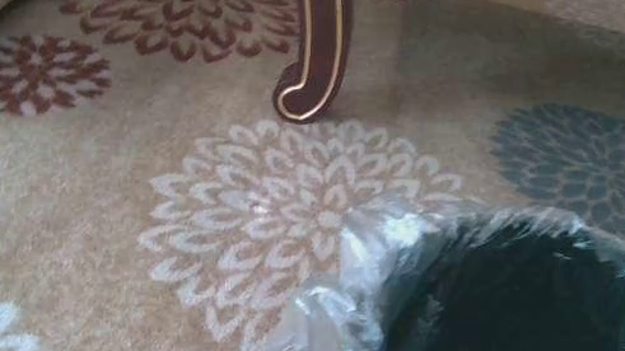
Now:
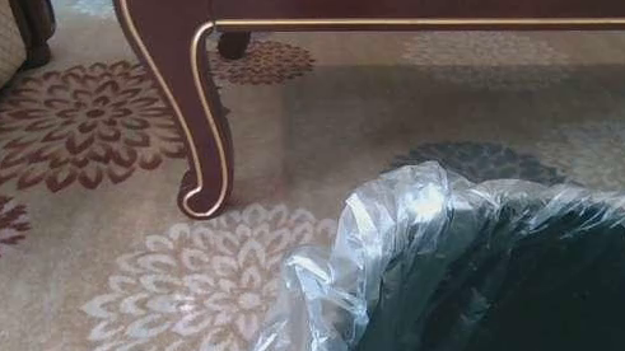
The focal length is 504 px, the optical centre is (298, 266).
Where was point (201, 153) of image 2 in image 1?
[315, 49]
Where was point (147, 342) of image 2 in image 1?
[211, 234]
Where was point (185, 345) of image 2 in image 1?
[252, 248]
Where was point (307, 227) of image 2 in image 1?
[406, 158]
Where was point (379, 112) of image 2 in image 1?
[507, 57]
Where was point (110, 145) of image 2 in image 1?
[208, 21]
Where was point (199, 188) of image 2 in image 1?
[299, 87]
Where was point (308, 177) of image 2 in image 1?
[416, 107]
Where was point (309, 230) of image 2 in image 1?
[408, 163]
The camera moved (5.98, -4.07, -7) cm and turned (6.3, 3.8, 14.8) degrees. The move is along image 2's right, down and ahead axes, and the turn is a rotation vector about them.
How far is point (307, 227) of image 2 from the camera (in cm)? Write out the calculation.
In image 1: (406, 158)
Lens distortion: small
Without the rotation = (406, 158) rotated by (-6.3, -3.8, -14.8) degrees = (347, 196)
Disparity in x = 347 − 307 = 40 px
Pixels from centre = 347 − 298 = 49 px
Depth = (focal length × move right − pixels from centre × move ahead) / disparity = (504 × 5.98 − 49 × (-7)) / 40 = (3013.92 − (-343)) / 40 = 3356.92 / 40 = 83.9 cm
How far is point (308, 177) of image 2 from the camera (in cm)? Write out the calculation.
In image 1: (416, 107)
Lens distortion: small
Without the rotation = (416, 107) rotated by (-6.3, -3.8, -14.8) degrees = (343, 148)
Disparity in x = 343 − 308 = 35 px
Pixels from centre = 343 − 298 = 45 px
Depth = (focal length × move right − pixels from centre × move ahead) / disparity = (504 × 5.98 − 45 × (-7)) / 35 = (3013.92 − (-315)) / 35 = 3328.92 / 35 = 95.1 cm
